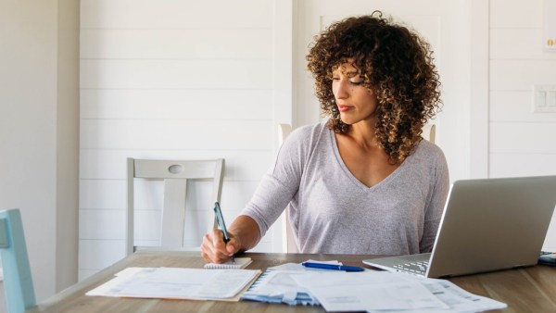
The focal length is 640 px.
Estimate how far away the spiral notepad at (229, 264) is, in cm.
127.0
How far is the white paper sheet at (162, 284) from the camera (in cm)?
109.3
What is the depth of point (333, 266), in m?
1.204
